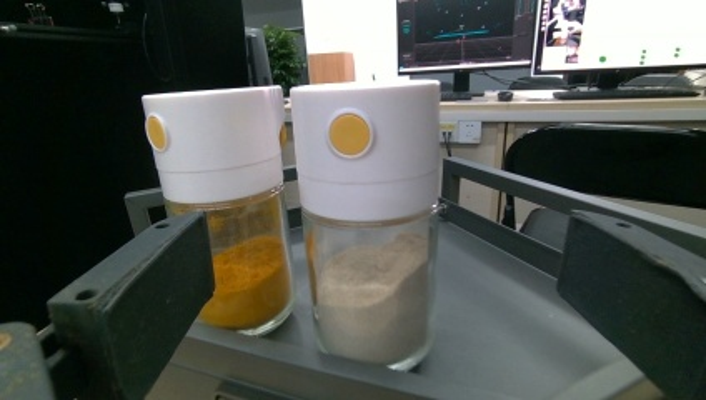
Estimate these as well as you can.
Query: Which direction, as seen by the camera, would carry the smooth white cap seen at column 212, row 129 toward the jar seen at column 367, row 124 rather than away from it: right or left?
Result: Right.
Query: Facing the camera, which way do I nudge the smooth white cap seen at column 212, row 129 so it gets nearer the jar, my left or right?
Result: Left.
